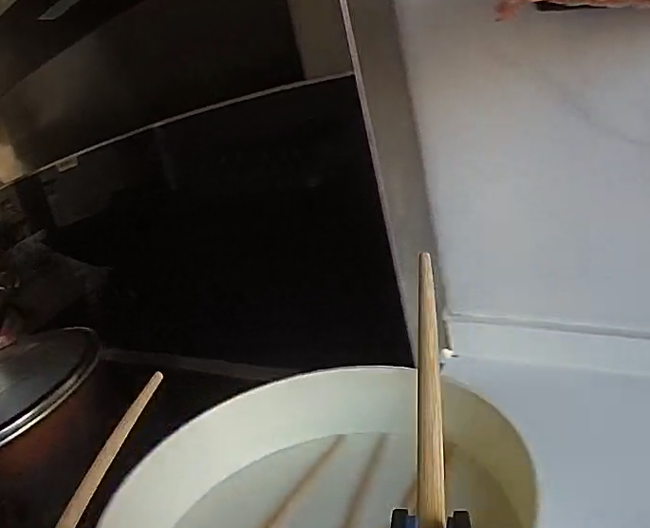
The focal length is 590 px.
Does point (263, 101) lie beyond 70 cm of the camera? Return a boolean.
False
Does the white bowl seen at (196, 453) lie beyond 90 cm of the camera? Return a boolean.
False
Does the wooden chopstick seen at (428, 415) lie beyond 29 cm of the camera? Return a boolean.
False
